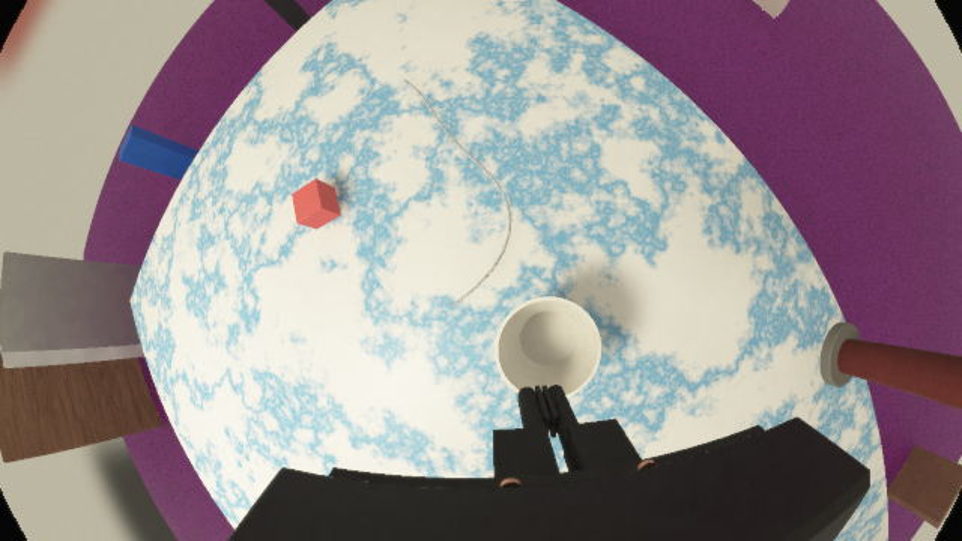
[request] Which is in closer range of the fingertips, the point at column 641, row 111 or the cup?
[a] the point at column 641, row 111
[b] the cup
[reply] b
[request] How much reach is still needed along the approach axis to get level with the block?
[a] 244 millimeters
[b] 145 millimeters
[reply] a
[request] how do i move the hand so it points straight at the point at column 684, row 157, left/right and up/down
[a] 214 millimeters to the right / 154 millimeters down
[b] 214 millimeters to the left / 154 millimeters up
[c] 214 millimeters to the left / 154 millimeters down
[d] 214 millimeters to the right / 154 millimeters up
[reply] d
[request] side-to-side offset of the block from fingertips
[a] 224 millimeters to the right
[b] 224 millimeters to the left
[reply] b
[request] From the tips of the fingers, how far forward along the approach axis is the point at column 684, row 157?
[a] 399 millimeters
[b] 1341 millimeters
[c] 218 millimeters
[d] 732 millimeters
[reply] c
